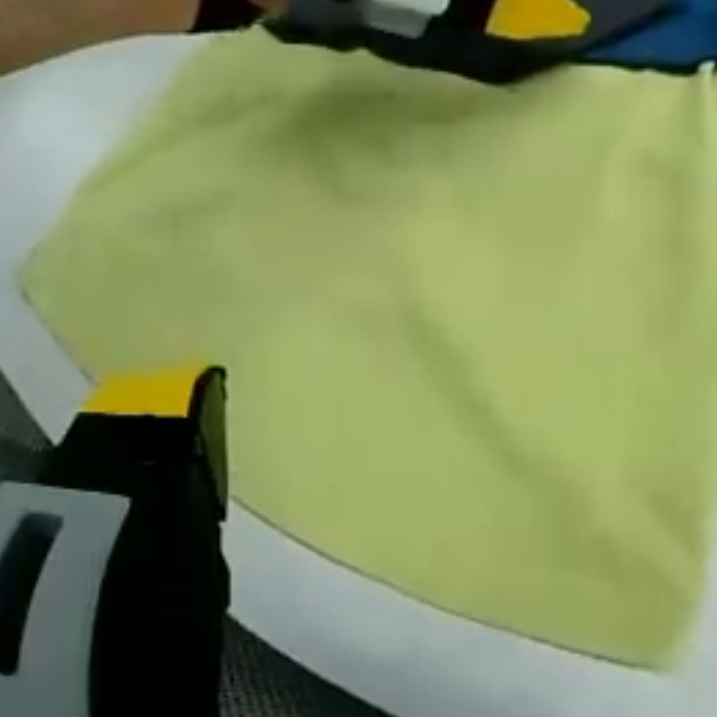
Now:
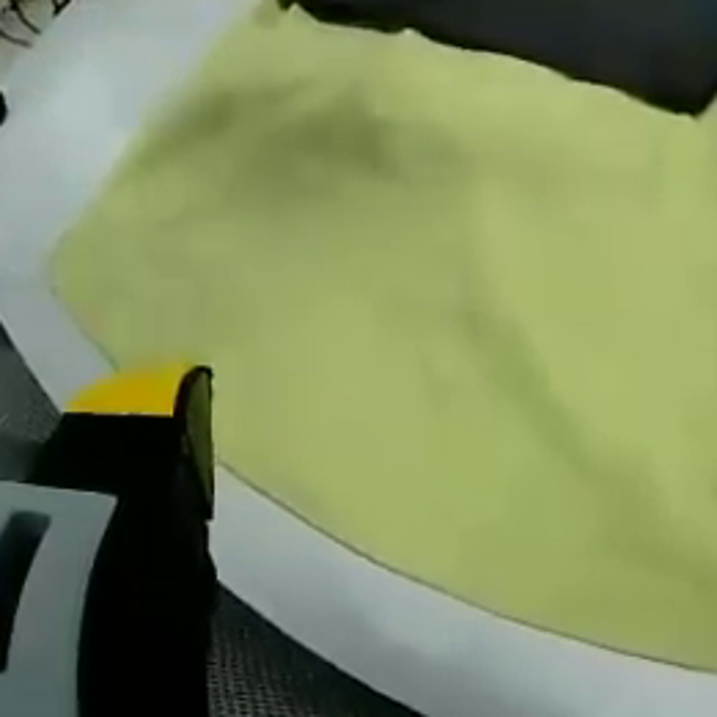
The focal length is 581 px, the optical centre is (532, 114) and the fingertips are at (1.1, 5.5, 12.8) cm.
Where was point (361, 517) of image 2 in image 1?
[317, 516]
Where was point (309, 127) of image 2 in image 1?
[266, 140]
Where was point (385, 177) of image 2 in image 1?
[335, 187]
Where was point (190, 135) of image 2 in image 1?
[157, 148]
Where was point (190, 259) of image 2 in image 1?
[156, 267]
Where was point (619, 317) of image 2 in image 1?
[549, 324]
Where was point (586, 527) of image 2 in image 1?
[519, 525]
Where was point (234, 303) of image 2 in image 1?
[196, 309]
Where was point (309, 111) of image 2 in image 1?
[267, 124]
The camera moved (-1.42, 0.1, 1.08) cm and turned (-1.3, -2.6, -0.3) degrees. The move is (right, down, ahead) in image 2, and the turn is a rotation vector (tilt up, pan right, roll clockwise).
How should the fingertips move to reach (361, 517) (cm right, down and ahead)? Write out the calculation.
Same point in image 1: (317, 516)
Lens distortion: too large to triangulate
Depth by eye ≈ 14.5 cm
Right of the camera ≈ -5.4 cm
Down from the camera ≈ 12.7 cm
From the fingertips = (right, down, depth) - fingertips = (-5.4, 12.7, 14.5) - (1.1, 5.5, 12.8) = (-6.5, 7.2, 1.7) cm
Is that point where the fingertips would close? no
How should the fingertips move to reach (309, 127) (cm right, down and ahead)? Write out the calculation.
Same point in image 1: (266, 140)
Lens distortion: too large to triangulate
Depth by eye ≈ 27.2 cm
Right of the camera ≈ -11.0 cm
Down from the camera ≈ 0.6 cm
From the fingertips = (right, down, depth) - fingertips = (-11.0, 0.6, 27.2) - (1.1, 5.5, 12.8) = (-12.1, -4.9, 14.4) cm
Is that point where the fingertips would close? no
